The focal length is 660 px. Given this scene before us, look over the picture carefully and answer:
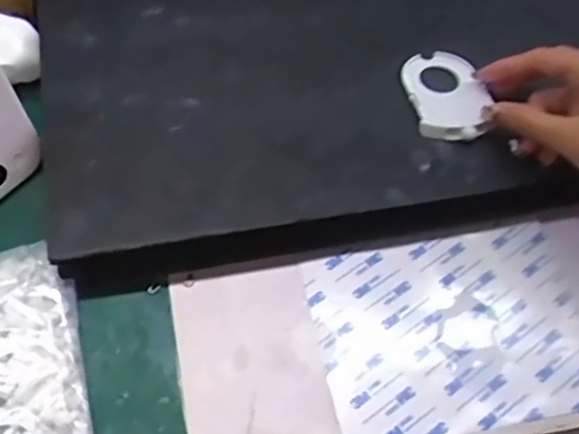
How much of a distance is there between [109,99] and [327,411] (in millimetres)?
261

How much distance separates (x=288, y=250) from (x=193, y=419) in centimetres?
12.8

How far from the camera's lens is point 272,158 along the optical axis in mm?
444

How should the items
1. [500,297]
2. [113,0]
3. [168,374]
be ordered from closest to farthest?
[168,374]
[500,297]
[113,0]

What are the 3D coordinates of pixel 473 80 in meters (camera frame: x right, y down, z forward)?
(0.131, -0.097, 0.479)

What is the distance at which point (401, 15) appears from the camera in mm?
683

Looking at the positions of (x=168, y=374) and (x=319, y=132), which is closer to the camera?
(x=168, y=374)

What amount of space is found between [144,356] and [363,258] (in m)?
0.160

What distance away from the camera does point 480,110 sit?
464 millimetres

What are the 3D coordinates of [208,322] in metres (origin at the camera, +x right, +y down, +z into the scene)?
(-0.052, 0.067, 0.421)

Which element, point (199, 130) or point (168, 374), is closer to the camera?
point (168, 374)

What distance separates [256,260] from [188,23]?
0.197 metres

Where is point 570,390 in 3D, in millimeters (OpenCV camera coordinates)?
(174, 108, 420)

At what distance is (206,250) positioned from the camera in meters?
0.427

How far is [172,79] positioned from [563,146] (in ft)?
0.879

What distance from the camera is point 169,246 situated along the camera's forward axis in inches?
16.38

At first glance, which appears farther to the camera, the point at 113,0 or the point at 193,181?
the point at 113,0

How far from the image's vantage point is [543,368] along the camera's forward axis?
0.426m

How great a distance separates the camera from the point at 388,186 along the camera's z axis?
0.445 metres

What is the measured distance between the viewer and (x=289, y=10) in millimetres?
551

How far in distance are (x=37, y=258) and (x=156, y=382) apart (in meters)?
0.111

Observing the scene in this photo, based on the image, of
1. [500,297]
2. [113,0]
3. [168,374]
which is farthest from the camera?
[113,0]

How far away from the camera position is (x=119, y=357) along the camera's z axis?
40.8 cm
